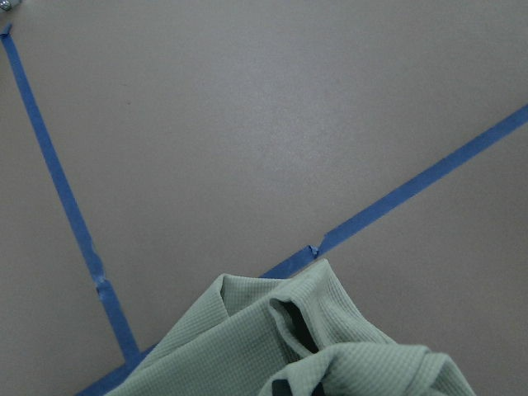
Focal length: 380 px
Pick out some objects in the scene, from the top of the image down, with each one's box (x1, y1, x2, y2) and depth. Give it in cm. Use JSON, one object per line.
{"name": "blue tape", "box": [0, 24, 140, 367], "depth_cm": 22.8}
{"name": "blue tape", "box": [261, 105, 528, 279], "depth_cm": 23.8}

